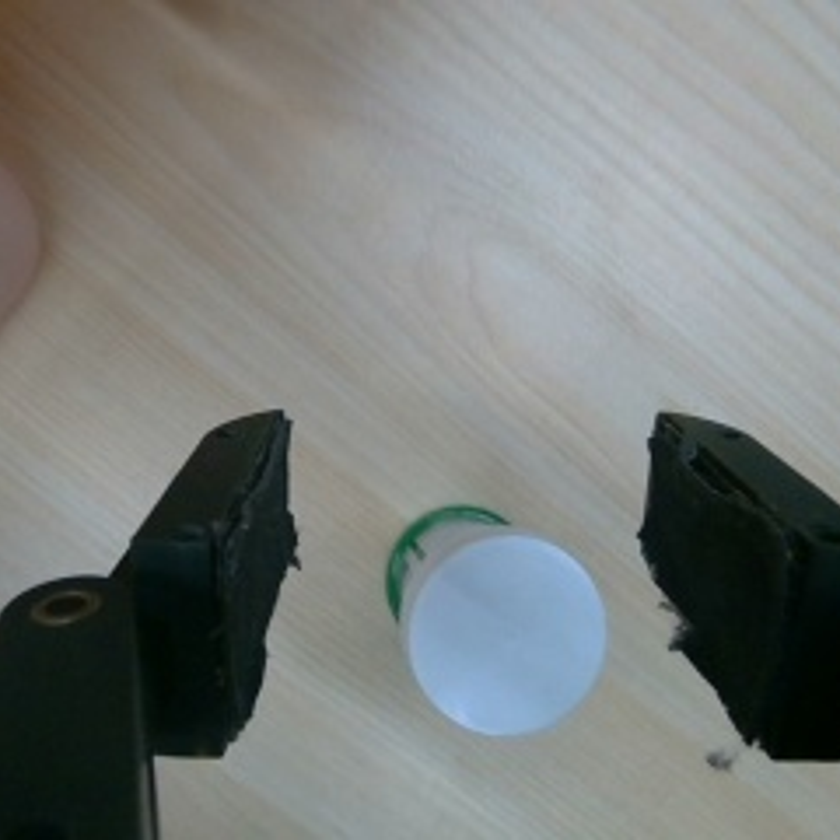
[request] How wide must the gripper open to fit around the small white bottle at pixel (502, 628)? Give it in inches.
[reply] approximately 1.5 in
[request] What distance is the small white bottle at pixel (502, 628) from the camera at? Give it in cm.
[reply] approximately 14.8 cm
